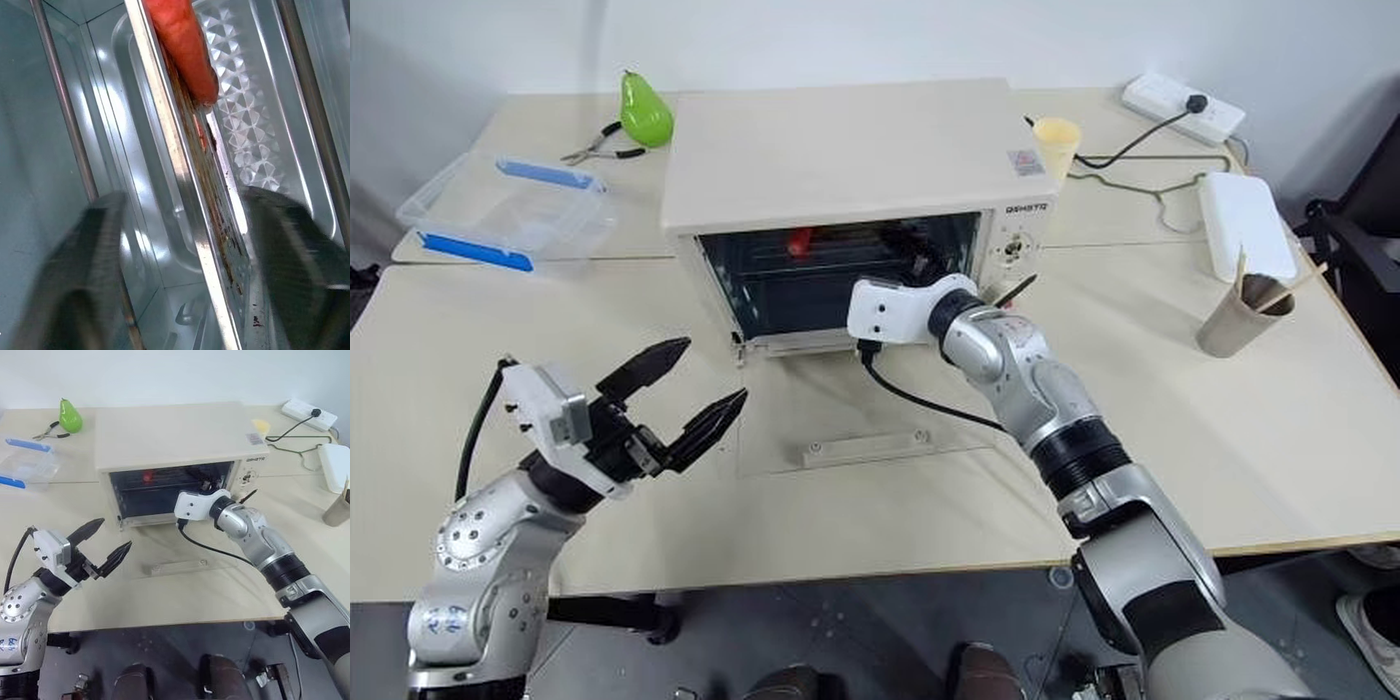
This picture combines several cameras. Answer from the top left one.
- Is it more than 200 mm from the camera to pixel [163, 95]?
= No
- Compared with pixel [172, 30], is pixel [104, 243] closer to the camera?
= Yes
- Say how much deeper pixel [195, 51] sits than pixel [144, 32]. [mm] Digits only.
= 23
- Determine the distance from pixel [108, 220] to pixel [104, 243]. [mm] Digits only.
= 10
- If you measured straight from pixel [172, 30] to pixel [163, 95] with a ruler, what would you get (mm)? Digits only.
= 29
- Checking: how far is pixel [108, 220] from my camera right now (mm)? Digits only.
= 82
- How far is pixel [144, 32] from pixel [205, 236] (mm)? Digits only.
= 73
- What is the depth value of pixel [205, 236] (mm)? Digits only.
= 98
